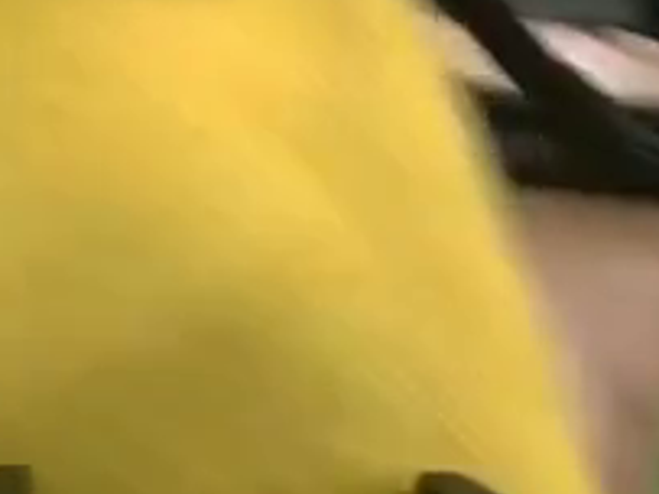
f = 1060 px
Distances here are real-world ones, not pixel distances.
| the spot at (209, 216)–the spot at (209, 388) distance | 0.02 meters |
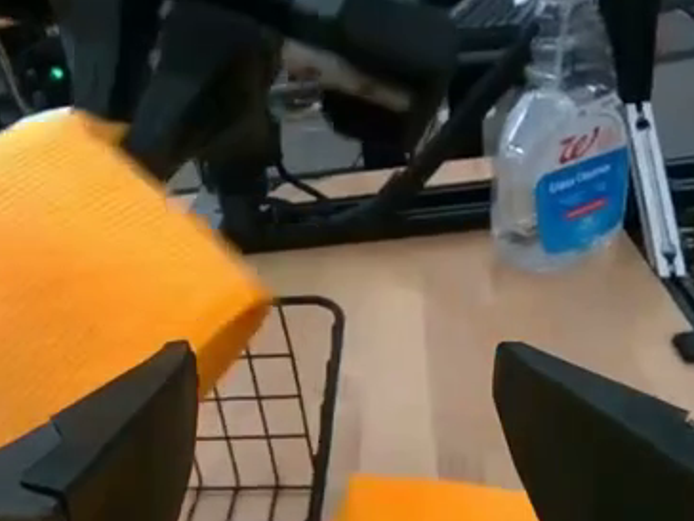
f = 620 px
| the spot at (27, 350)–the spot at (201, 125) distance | 0.09 meters |
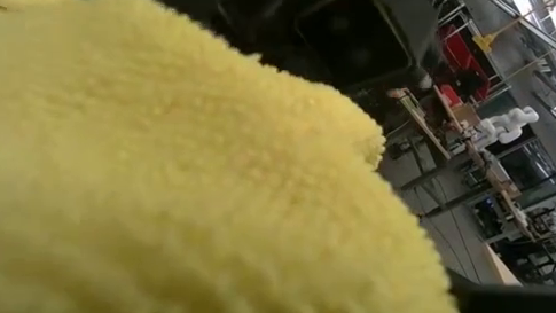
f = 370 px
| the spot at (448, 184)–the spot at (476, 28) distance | 1.88 meters |
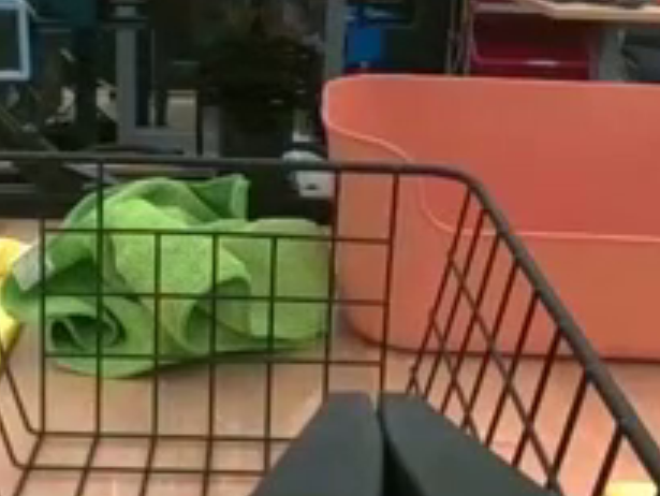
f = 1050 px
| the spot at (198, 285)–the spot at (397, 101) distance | 0.21 meters |
